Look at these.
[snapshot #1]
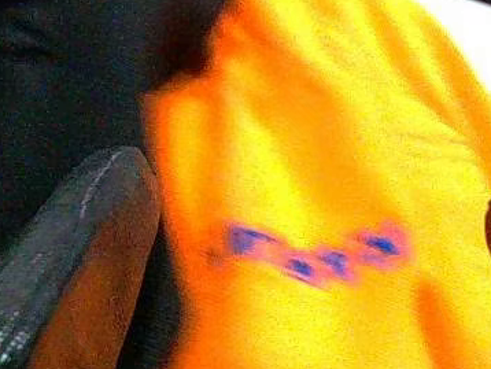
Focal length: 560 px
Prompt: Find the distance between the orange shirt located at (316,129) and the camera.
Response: 0.175 m.

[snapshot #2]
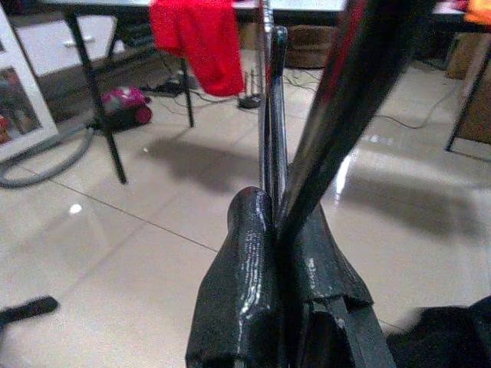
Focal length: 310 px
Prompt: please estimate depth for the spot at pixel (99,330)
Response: 0.853 m.

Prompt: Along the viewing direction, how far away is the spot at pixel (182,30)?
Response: 0.763 m.

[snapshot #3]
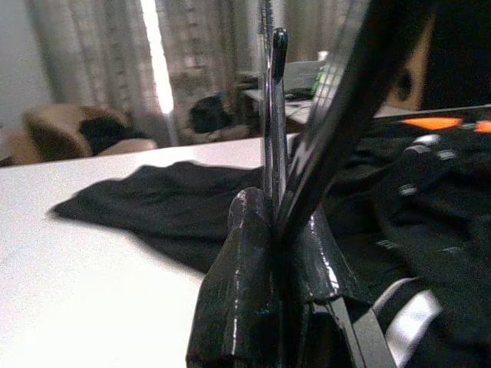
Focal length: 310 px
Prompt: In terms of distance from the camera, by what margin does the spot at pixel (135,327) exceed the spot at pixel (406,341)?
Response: 0.083 m.

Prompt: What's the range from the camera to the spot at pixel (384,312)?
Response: 0.184 m.

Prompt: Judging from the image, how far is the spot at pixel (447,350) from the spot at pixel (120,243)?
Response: 0.324 m.

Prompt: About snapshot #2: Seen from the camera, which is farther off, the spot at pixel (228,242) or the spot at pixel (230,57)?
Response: The spot at pixel (230,57).

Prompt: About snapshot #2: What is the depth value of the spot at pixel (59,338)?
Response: 0.842 m.

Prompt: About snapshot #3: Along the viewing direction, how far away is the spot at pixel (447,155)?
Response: 0.282 m.

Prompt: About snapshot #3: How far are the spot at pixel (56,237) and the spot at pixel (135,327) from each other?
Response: 0.212 m.

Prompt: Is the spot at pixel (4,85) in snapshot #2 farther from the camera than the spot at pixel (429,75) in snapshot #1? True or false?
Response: True.

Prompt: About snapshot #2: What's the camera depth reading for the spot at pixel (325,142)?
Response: 0.070 m.

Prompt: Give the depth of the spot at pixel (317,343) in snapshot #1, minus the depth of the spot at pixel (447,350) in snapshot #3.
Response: -0.034 m.

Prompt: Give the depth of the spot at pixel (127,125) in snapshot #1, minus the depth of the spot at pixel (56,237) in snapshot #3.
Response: -0.247 m.

